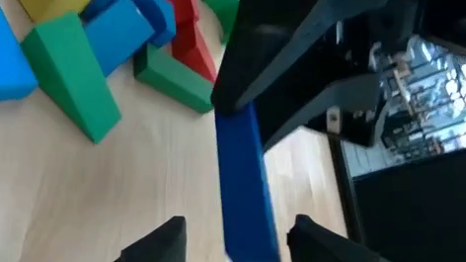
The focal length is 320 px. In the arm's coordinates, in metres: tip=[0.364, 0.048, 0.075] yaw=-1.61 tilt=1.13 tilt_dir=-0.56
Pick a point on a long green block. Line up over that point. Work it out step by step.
Long green block: pixel (54, 45)
Where the gripper would land: (238, 226)
Gap right in the image ≈ -0.061 m
Gap up in the image ≈ 0.091 m
Image right, in the arm's axes = (cos(yaw), sin(yaw)) = (cos(-1.61), sin(-1.61)) = (-0.039, -0.999)
Image up, in the arm's axes = (-sin(yaw), cos(yaw)) = (0.999, -0.039)
Move = gap right × image right + gap up × image up = -0.061 × (-0.039, -0.999) + 0.091 × (0.999, -0.039) = (0.093, 0.057) m
Target = tip + move = (0.364, 0.048) + (0.093, 0.057) = (0.457, 0.105) m
Distance to move = √(0.093² + 0.057²) = 0.109 m
Lined up to begin with (within 0.02 m)? 0.109 ≥ 0.02, so no
